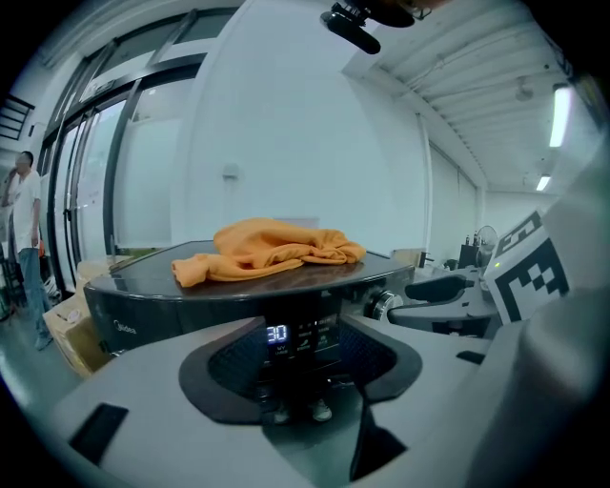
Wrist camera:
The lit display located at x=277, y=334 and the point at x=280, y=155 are ninety-five centimetres apart.
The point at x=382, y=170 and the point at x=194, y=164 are one hundred forty centimetres apart.
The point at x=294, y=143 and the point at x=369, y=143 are sixty-five centimetres apart.
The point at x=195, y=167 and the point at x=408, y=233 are one hundred eighty-seven centimetres apart.
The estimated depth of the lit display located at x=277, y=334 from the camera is fifteen centimetres.
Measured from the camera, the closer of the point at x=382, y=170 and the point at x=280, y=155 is the point at x=280, y=155.
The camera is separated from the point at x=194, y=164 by sixty-seven centimetres.
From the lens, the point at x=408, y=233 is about one hundred thirty-one centimetres away.
